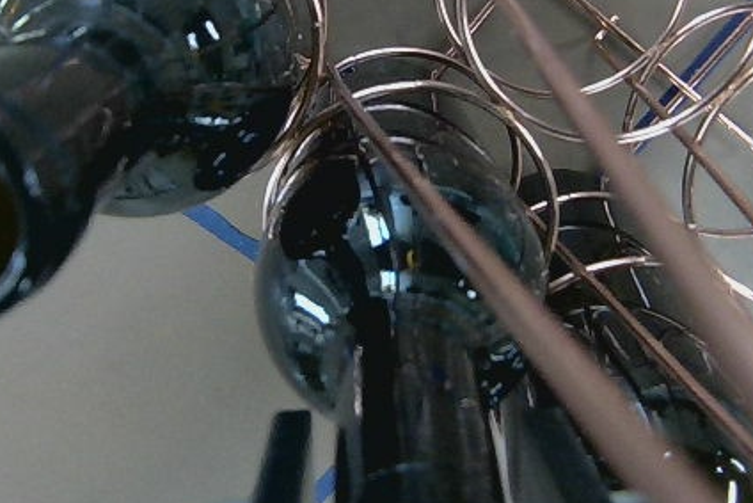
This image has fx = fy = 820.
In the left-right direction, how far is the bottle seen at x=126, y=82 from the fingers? 2.1 inches left
